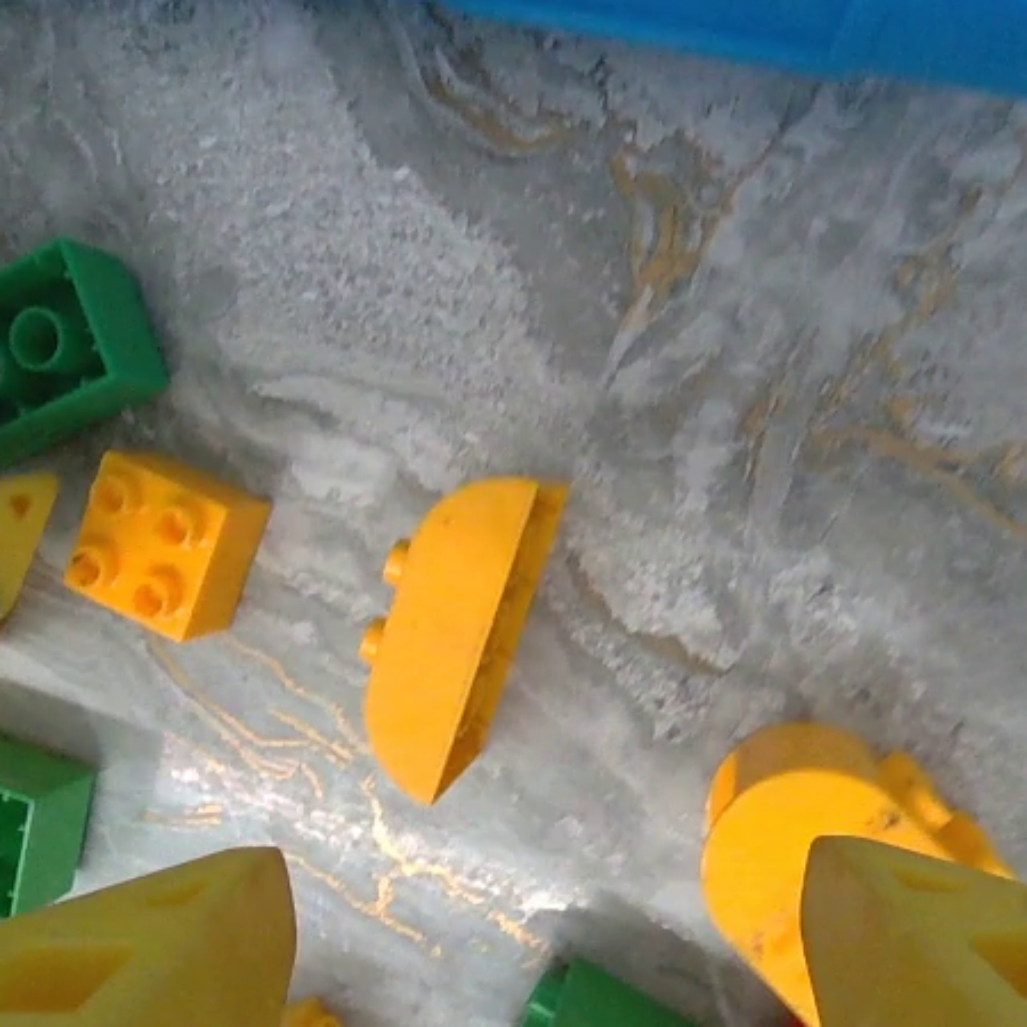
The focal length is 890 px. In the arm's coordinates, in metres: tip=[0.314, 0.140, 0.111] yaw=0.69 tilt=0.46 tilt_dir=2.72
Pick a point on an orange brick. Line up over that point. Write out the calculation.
Orange brick: pixel (457, 637)
Spot straight below the gripper: (644, 702)
Offset right in the picture ≈ -0.031 m
Offset up in the picture ≈ 0.018 m
Picture right, in the arm's axes = (cos(yaw), sin(yaw)) = (cos(0.69), sin(0.69)) = (0.771, 0.637)
Picture up, in the arm's axes = (-sin(yaw), cos(yaw)) = (-0.637, 0.771)
Move = offset right × picture right + offset up × picture up = -0.031 × (0.771, 0.637) + 0.018 × (-0.637, 0.771) = (-0.035, -0.006) m
New position = tip + move = (0.314, 0.140) + (-0.035, -0.006) = (0.279, 0.134) m
Distance to move = √((-0.035)² + (-0.006)²) = 0.036 m
Already lined up (within 0.02 m)? 0.036 ≥ 0.02, so no
